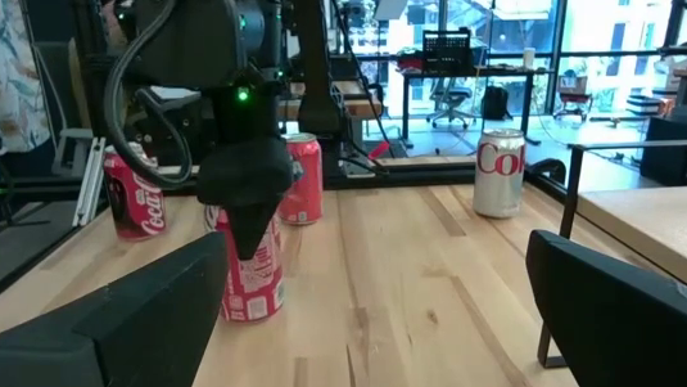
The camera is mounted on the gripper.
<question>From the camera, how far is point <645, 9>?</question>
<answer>411.3 cm</answer>
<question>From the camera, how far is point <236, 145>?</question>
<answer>31.1 cm</answer>
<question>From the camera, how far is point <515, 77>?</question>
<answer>416.9 cm</answer>
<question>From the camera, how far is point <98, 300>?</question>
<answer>6.9 cm</answer>
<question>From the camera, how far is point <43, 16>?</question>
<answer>214.3 cm</answer>
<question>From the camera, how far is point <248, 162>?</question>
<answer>28.9 cm</answer>
